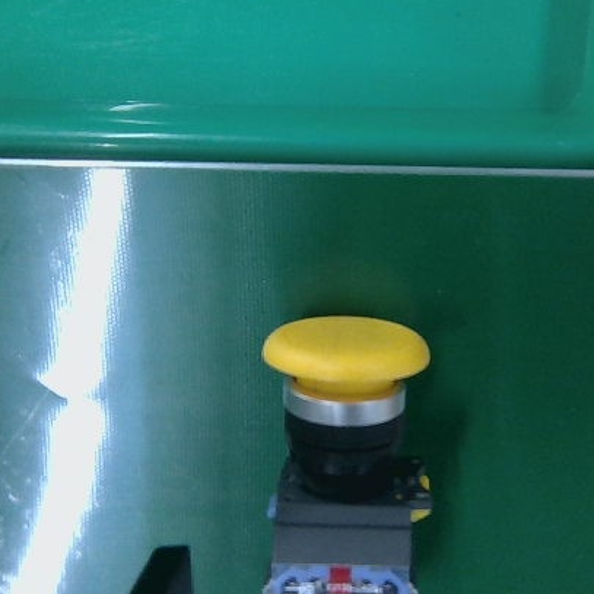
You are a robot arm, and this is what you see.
the yellow-capped button at pixel (x=351, y=359) alignment move from the gripper axis: Left 1.0cm, up 4.7cm.
the green tray at pixel (x=409, y=63) depth: 22.3cm.
gripper lateral delta to the green tray at pixel (x=409, y=63): Right 1.0cm.
